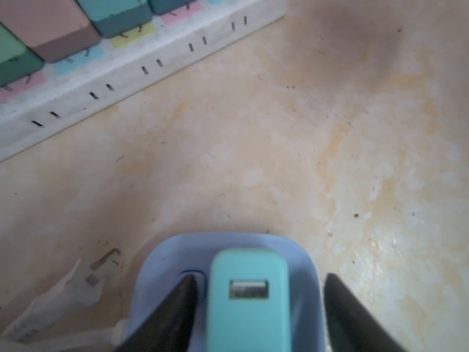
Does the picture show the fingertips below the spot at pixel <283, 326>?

No.

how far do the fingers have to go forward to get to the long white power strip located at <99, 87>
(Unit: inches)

Around 3.9 inches.

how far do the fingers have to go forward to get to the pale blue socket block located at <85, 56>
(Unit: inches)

Around 4.1 inches.

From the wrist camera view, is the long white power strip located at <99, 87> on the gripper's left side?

Yes.

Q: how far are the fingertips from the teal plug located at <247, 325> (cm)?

Around 3.7 centimeters.

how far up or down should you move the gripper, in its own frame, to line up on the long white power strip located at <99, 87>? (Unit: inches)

Up: 3.0 inches.

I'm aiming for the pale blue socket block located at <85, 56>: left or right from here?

Left.

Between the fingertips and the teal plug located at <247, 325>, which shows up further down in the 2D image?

The teal plug located at <247, 325>.

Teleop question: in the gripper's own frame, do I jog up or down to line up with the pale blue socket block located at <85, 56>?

Up.

